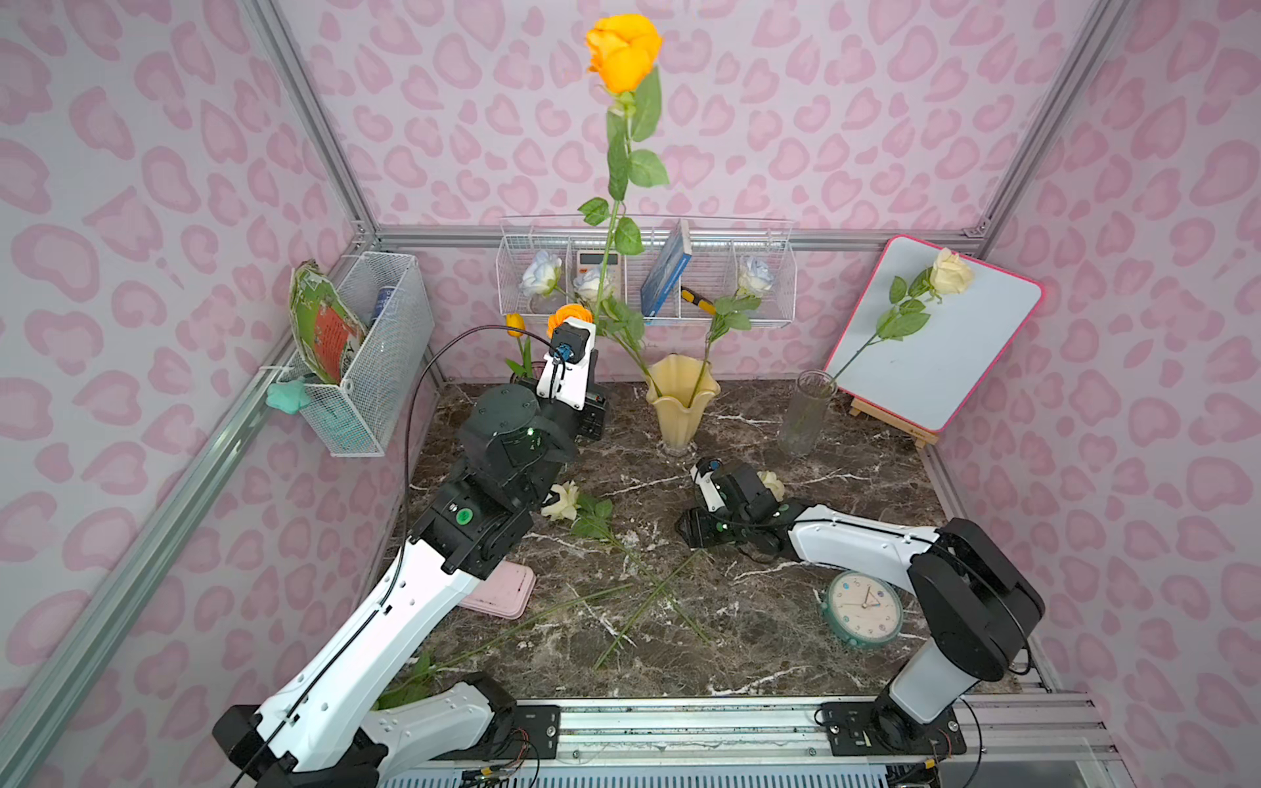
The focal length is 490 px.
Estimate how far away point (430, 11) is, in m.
0.719
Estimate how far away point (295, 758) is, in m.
0.366
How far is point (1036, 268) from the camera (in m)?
0.874
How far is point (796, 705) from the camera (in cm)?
78.6
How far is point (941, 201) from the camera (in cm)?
93.6
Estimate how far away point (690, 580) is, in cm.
90.7
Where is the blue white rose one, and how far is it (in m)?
(541, 277), 0.806 m
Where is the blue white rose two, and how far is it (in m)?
(755, 277), 0.838 m
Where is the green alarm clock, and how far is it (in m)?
(861, 618), 0.828 m
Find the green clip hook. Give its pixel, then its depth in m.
(291, 396), 0.638 m
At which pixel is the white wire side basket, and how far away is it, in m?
(357, 416), 0.747 m
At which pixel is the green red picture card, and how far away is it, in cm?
(328, 332), 77.0 cm
